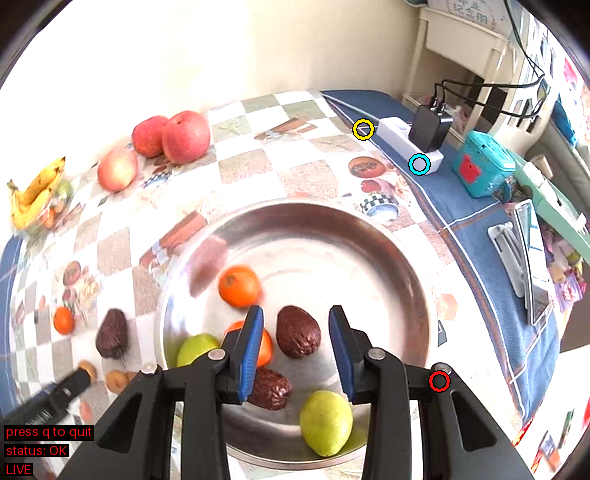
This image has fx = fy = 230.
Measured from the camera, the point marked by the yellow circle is 12.9 in away.
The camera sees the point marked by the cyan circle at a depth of 10.8 in.
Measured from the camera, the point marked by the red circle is 2.2 in away.
